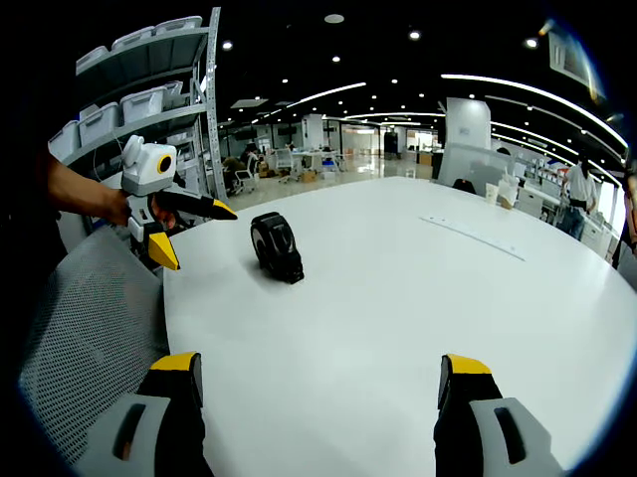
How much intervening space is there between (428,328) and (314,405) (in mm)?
142

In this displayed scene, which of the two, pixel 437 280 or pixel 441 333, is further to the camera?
pixel 437 280

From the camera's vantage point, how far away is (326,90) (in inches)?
165.52

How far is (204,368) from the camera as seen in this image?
17.1 cm

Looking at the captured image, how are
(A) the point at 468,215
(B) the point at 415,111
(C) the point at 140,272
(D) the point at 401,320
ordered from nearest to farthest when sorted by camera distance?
1. (D) the point at 401,320
2. (C) the point at 140,272
3. (A) the point at 468,215
4. (B) the point at 415,111

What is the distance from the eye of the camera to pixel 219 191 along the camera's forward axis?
3.429 feet

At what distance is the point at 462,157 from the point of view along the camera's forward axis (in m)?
0.89

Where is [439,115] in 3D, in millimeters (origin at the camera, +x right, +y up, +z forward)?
(3238, 3763, 4215)

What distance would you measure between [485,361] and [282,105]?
6.44 meters

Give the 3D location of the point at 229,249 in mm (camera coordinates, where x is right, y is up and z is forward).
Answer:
(-191, 5, 409)

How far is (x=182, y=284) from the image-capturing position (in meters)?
0.31

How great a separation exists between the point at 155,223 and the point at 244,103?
5.90 meters

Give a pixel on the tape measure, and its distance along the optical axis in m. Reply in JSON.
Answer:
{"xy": [276, 245], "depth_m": 0.284}

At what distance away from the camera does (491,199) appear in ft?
2.12

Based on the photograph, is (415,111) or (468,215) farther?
(415,111)

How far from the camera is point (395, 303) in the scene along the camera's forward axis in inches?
9.47

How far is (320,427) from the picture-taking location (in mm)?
121

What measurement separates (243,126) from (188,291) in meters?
6.20
